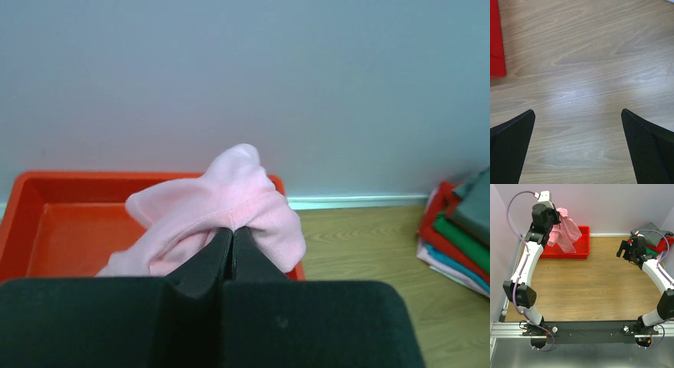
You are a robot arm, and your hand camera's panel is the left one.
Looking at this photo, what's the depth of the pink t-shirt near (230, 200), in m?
0.143 meters
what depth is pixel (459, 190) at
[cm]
59.5 centimeters
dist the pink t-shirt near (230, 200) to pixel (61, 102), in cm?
33.9 centimeters
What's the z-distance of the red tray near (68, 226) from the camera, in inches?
20.0 inches
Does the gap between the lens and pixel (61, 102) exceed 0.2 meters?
yes
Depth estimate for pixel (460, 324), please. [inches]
22.7 inches
